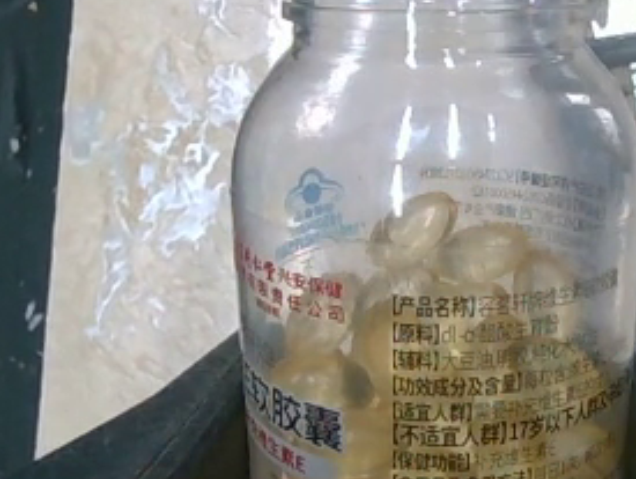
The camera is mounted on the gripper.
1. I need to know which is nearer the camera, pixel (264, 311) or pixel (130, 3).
Pixel (264, 311)
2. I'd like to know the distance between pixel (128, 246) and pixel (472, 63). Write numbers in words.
Eight inches
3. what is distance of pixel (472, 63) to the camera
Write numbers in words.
Four inches
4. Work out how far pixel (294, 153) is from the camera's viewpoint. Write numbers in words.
Four inches
